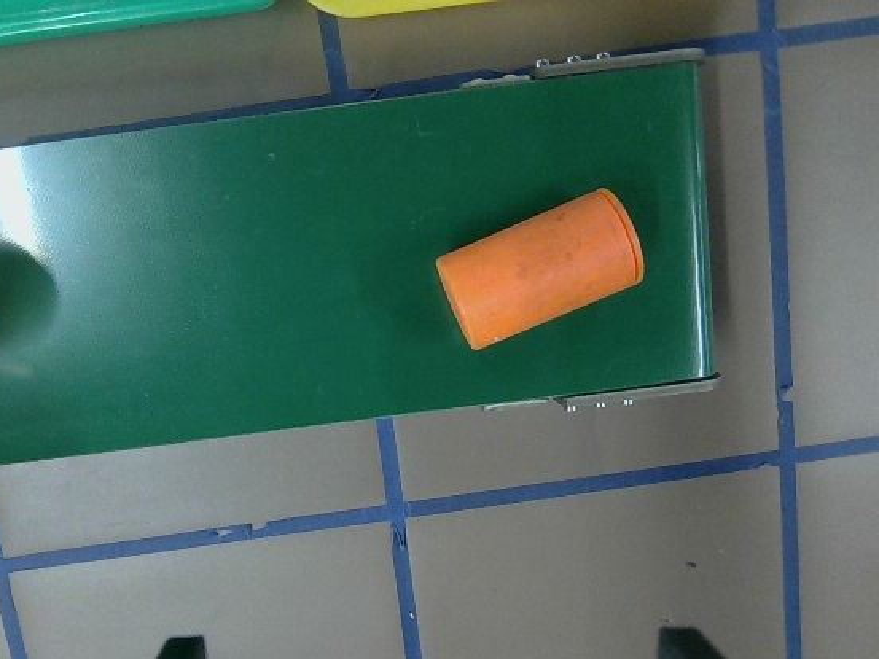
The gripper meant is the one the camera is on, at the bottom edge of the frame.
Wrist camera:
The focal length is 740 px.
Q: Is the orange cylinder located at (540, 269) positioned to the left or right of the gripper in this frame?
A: right
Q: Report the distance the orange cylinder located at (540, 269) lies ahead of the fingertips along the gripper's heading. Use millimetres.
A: 180 mm
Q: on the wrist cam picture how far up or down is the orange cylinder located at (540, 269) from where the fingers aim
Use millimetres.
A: up by 88 mm
